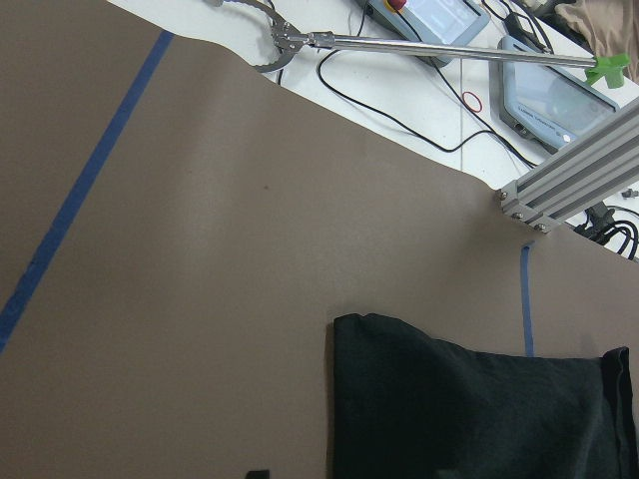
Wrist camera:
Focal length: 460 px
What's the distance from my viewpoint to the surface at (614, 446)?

42.2 centimeters

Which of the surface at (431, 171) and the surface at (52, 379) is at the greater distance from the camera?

The surface at (431, 171)

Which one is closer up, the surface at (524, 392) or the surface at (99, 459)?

The surface at (99, 459)

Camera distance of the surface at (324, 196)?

40.3 centimeters

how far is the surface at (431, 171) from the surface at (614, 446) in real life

30.8 centimeters

